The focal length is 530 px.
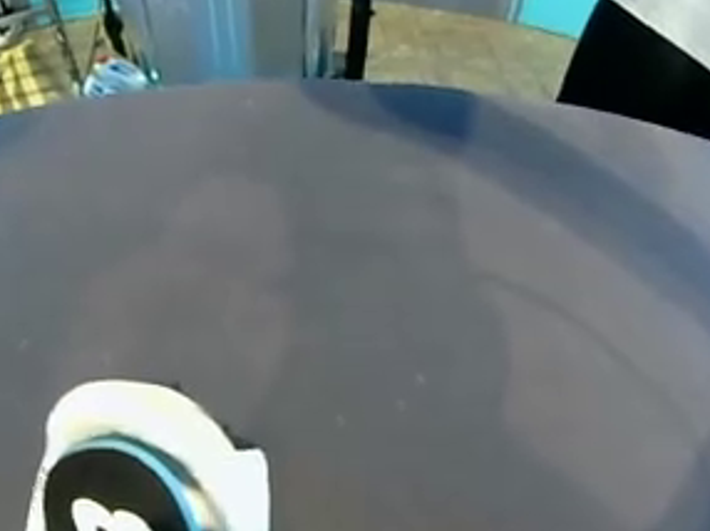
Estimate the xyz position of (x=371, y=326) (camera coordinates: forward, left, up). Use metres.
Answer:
(0.305, -0.010, -0.035)

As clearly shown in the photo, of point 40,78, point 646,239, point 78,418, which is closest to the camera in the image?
point 78,418

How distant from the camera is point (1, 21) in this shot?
48.31 inches

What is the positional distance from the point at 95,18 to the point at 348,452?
2406 mm

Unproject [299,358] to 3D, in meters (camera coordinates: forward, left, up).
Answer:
(0.287, 0.031, -0.051)

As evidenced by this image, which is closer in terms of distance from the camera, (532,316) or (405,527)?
(405,527)

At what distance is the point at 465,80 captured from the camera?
1.846m

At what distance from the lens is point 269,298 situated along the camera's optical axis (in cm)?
30.7

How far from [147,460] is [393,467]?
0.150 metres

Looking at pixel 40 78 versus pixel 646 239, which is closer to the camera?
pixel 646 239

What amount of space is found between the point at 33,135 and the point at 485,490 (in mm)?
433

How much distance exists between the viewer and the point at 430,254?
343mm

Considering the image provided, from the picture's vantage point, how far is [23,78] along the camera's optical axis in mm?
1724

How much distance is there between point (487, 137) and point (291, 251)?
207mm

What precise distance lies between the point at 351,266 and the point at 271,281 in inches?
1.99

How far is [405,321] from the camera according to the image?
31.0cm

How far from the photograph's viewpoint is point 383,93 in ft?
1.455

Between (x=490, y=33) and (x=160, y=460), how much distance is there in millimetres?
2375

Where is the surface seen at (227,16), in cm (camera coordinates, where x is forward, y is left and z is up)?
(64.5, 15.3, 34.6)

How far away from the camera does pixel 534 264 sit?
13.84 inches

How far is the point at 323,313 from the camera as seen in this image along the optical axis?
1.005 ft

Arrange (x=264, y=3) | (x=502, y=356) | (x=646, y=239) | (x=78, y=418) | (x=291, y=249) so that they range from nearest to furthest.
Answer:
(x=78, y=418)
(x=502, y=356)
(x=291, y=249)
(x=646, y=239)
(x=264, y=3)

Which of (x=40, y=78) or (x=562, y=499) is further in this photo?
(x=40, y=78)
